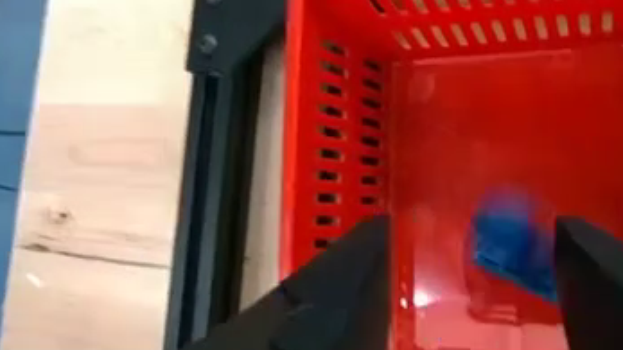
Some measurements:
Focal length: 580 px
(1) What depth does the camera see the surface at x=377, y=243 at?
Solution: 0.091 m
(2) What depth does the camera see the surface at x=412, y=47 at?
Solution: 0.204 m
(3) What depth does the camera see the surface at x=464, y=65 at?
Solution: 0.206 m
